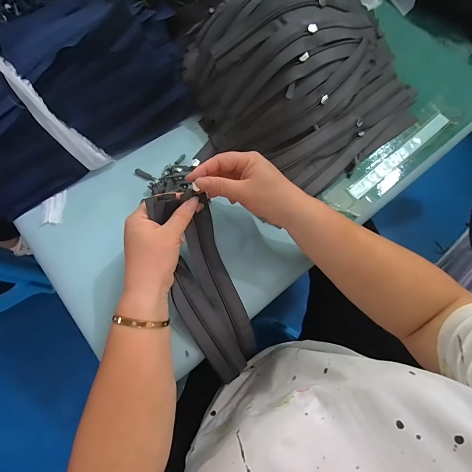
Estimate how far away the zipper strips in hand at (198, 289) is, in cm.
36.4
